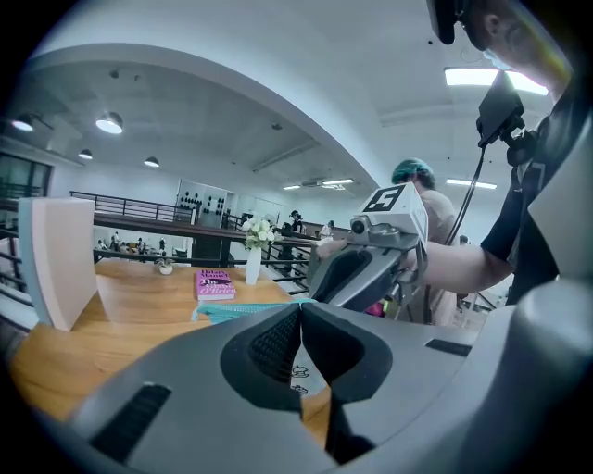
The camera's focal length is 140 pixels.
Query: i need the depth for pixel column 395, row 244
Result: 13.7 centimetres
Query: Measure the straight-line distance from pixel column 318, row 128 to pixel column 395, row 244.
Result: 148.6 centimetres
Query: how far past pixel column 407, row 241 is pixel column 318, row 128, depth-wise
Result: 103.6 centimetres
Query: Depth estimate for pixel column 421, row 244, please.
Result: 13.0 centimetres
Query: How far into the scene is pixel column 188, row 122, counting from the camera?
Result: 257.9 centimetres
Query: Let me know the depth of pixel column 245, row 112.
Result: 241.2 centimetres
